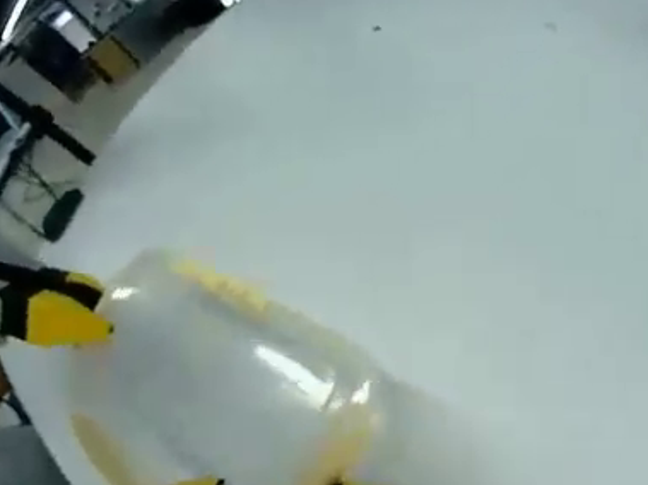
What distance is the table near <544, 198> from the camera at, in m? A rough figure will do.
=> 0.21
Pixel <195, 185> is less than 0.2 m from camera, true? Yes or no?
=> No.
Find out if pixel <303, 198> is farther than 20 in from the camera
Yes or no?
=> No.
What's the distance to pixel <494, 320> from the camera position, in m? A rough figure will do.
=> 0.18
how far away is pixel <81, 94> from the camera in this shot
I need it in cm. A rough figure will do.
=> 399
